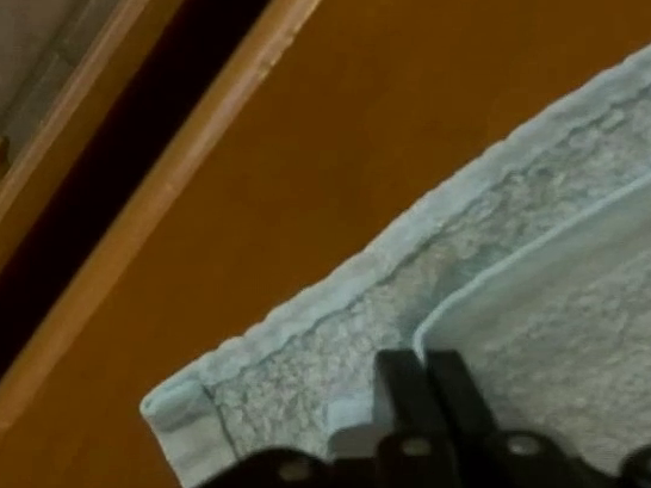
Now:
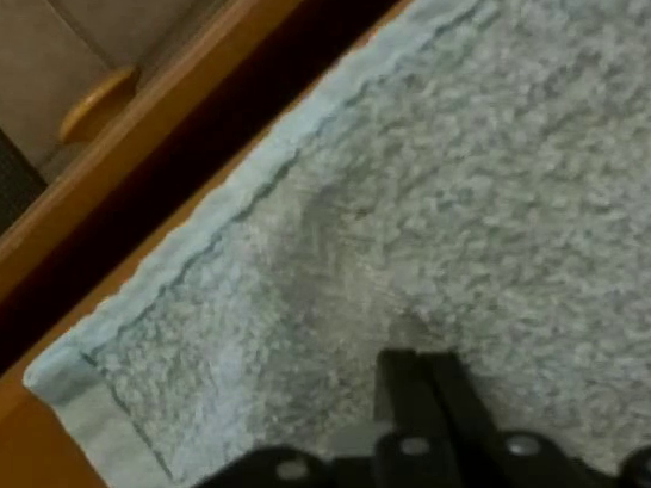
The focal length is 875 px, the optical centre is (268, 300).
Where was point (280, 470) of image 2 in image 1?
on the gripper
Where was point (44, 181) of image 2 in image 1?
out of view
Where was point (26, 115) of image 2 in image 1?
out of view
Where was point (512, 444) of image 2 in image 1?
on the gripper
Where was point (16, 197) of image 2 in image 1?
out of view
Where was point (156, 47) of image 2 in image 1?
[5, 116]
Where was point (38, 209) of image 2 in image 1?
out of view
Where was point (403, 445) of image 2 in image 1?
on the gripper
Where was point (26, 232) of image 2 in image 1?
out of view
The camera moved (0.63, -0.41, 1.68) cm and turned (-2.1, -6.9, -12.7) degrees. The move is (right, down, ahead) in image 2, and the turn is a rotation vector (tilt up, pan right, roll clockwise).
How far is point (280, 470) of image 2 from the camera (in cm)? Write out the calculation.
In image 1: it moves with the camera, so can't triangulate
Estimated depth ≈ 11.9 cm
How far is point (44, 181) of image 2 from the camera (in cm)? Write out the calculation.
In image 1: out of view, so can't triangulate
Estimated depth ≈ 115.8 cm
